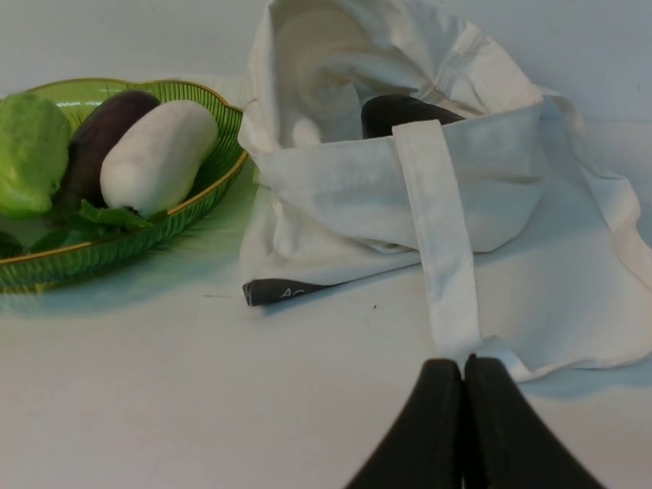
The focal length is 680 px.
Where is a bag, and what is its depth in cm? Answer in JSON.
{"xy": [411, 175], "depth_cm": 32.7}
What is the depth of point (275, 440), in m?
0.29
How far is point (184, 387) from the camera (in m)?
0.31
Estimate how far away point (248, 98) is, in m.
0.41
